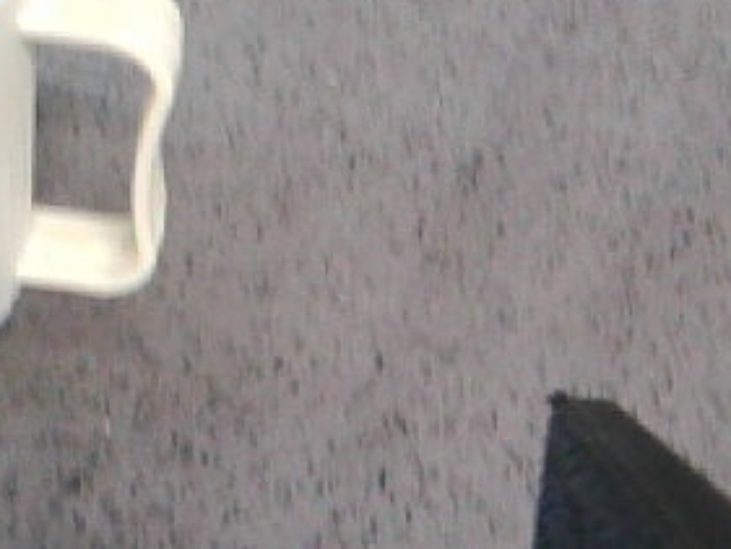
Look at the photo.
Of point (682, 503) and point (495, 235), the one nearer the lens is point (682, 503).
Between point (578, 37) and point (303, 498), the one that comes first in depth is point (303, 498).
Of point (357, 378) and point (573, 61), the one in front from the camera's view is point (357, 378).
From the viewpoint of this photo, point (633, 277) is 310 millimeters away.
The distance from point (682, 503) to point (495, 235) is 214 millimeters.
